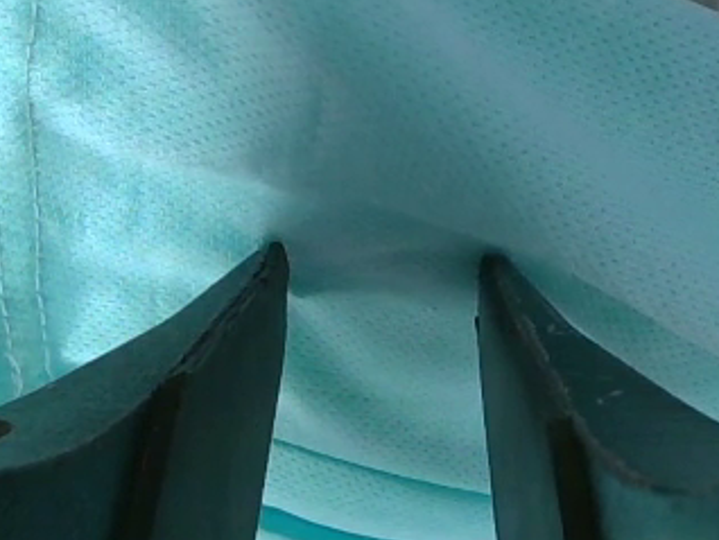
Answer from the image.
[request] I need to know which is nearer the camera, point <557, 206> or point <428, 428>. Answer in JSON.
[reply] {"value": "point <557, 206>"}
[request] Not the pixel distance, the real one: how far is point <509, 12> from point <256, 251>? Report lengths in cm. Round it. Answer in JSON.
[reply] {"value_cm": 6}
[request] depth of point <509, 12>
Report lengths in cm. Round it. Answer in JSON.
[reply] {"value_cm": 12}
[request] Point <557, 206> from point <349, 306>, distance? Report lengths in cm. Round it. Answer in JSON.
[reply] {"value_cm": 4}
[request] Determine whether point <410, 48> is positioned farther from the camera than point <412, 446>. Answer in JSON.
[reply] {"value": false}
